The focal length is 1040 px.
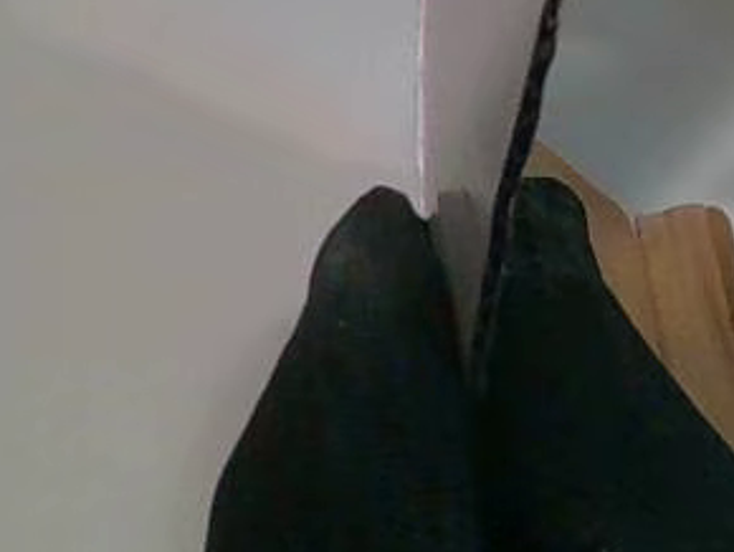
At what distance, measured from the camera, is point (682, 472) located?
0.212 ft

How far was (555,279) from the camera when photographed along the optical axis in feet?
0.246

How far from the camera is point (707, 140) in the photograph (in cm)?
22.7

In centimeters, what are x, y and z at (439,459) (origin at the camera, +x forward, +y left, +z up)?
(6.4, -0.4, -1.1)

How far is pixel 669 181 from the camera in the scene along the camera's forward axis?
223 mm

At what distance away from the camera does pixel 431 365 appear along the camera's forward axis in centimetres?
6.9

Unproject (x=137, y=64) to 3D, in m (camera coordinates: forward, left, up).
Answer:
(0.287, 0.066, 0.060)

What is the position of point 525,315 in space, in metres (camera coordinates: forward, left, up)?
(0.073, -0.011, -0.003)

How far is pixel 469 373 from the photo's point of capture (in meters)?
0.071

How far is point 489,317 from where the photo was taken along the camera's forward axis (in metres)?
0.071

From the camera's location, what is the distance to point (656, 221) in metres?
0.181

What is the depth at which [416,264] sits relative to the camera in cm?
7.8
